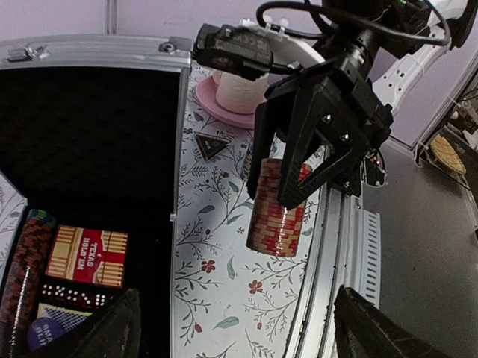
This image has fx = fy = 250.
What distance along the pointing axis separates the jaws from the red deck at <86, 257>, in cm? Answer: ~11.1 centimeters
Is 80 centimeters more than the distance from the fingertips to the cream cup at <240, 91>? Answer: yes
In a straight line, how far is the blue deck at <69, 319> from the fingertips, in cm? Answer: ~21.2 centimeters
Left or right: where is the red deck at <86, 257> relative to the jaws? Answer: left
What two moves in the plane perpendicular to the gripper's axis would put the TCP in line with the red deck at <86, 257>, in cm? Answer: left by 16.5 centimeters, down by 9.6 centimeters
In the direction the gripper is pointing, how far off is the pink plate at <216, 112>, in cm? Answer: ~43.1 centimeters
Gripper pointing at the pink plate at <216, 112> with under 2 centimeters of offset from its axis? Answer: no
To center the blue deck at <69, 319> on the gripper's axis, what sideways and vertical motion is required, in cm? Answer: left by 16.7 centimeters, down by 12.3 centimeters
